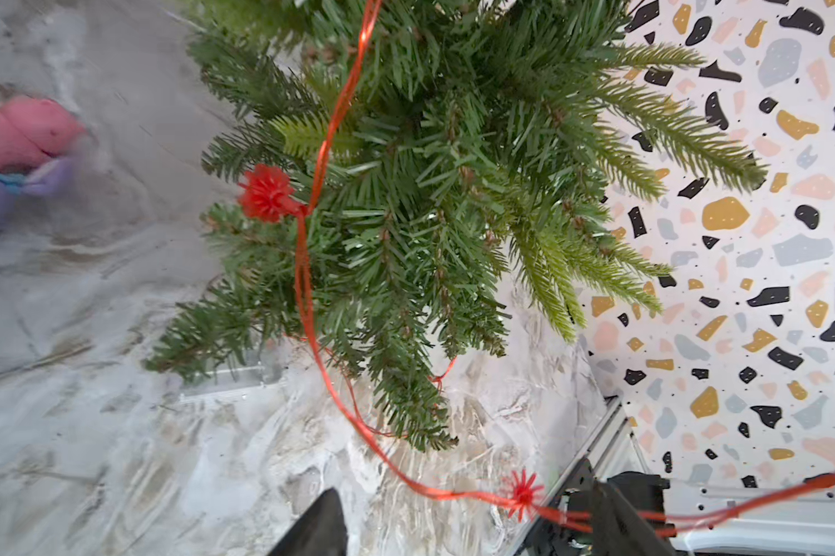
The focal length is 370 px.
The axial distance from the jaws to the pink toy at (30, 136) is 199 millimetres.
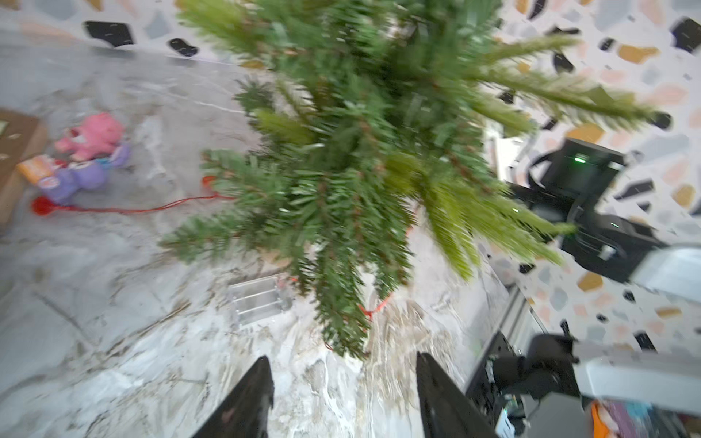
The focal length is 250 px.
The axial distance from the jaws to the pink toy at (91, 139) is 233 millimetres.
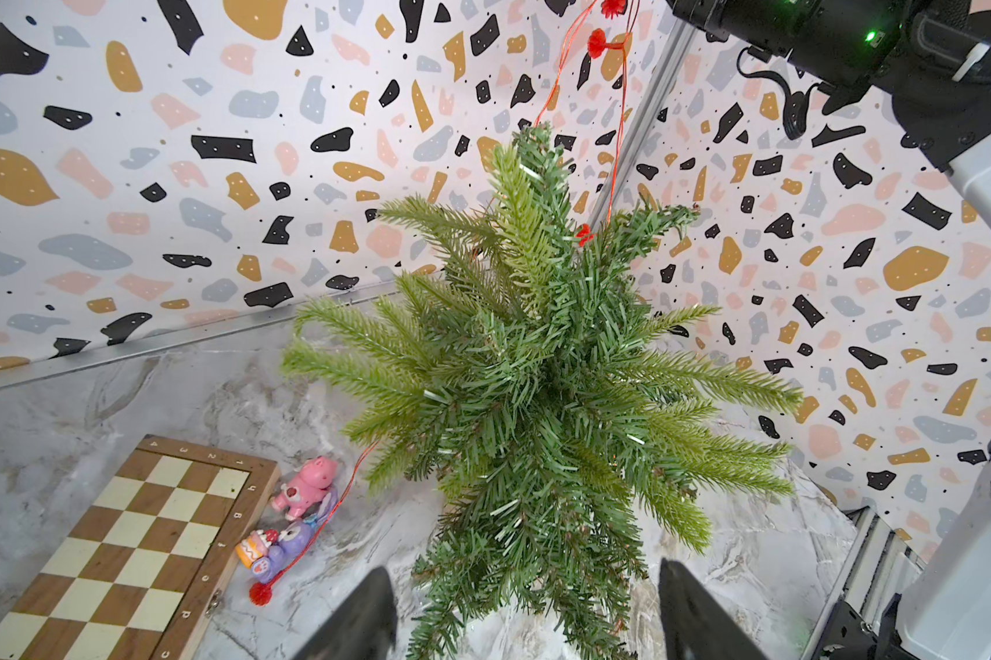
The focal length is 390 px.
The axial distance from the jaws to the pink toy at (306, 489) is 240 millimetres.
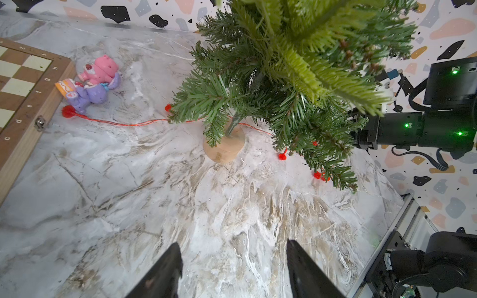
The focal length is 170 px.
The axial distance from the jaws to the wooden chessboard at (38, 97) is 185 millimetres.
